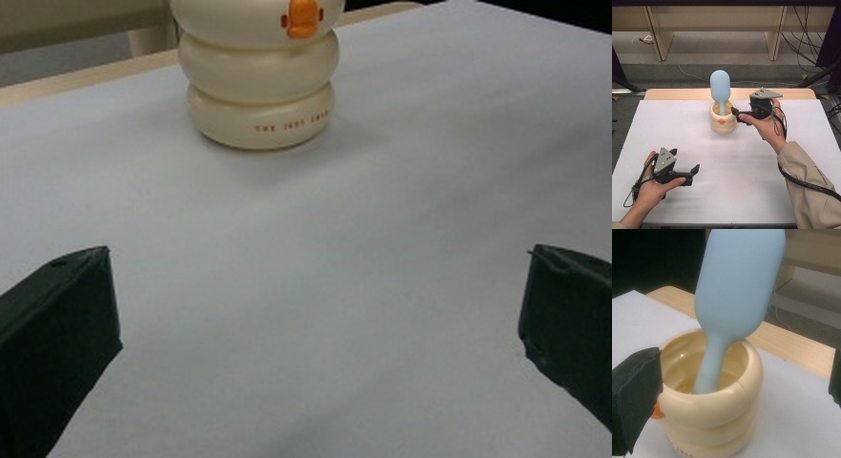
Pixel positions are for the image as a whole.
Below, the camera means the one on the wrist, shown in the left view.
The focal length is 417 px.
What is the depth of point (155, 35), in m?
1.695
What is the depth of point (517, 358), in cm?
16.9
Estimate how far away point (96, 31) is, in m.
1.570
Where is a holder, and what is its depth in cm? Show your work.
Position in the image: (263, 86)
Opposite edges: (186, 75), (331, 75)
Size in the image = 331 − 186 = 145 px
Actual size ≈ 9.0 cm
Distance = focal length × actual size ÷ size in the image = 417 × 9.0 ÷ 145 = 25.9 cm
